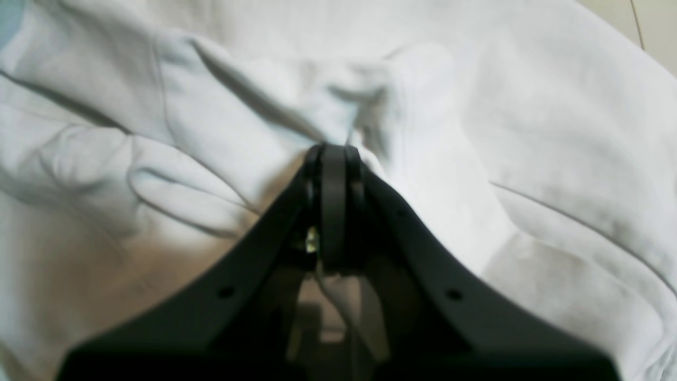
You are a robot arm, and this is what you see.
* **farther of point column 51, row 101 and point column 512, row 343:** Point column 51, row 101.
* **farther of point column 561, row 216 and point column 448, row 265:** Point column 561, row 216.
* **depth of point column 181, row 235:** 11 centimeters.
